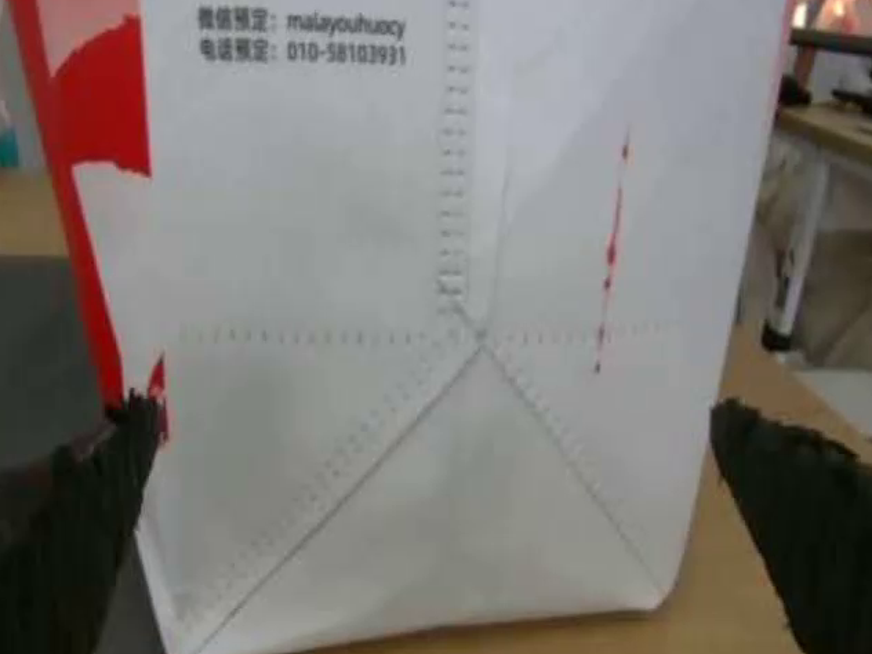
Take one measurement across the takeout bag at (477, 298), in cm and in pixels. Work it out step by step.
True size ≈ 21.1 cm
Edges: (105, 298), (736, 298)
Size in pixels = 736 - 105 = 631 px
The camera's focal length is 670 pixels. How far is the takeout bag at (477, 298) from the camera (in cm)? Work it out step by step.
Depth = focal length · true size / size in pixels = 670 · 21.1 / 631 = 22.4 cm
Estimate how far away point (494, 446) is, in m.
0.23
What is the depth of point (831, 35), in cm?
106.2
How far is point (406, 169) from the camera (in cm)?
19.7
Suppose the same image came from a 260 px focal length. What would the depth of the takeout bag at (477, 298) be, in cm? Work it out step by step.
Depth = focal length · true size / size in pixels = 260 · 21.1 / 631 = 8.7 cm
